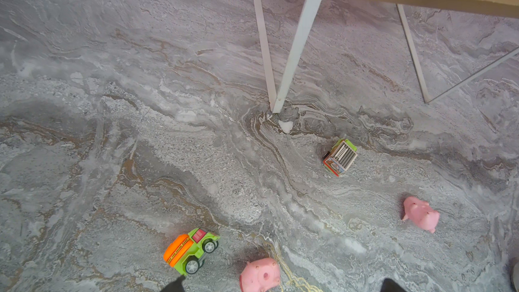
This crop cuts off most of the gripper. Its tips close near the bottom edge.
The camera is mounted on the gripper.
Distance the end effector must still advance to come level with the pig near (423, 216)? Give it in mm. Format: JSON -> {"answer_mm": 153}
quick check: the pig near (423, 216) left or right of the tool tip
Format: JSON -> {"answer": "right"}
